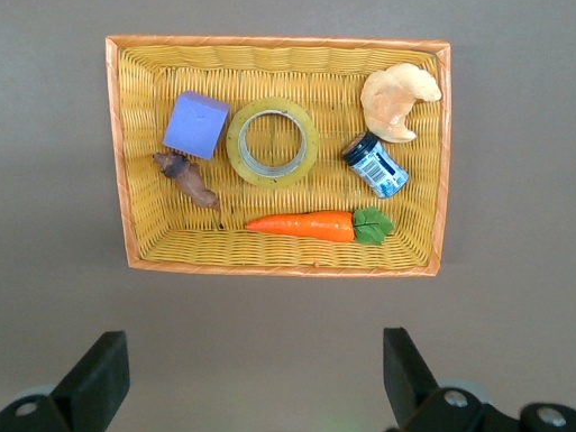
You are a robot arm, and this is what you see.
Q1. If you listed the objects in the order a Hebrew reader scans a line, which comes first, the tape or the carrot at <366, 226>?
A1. the carrot

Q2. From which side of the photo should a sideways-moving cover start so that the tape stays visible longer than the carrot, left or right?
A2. right

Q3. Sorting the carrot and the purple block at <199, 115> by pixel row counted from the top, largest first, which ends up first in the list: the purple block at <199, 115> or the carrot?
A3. the carrot

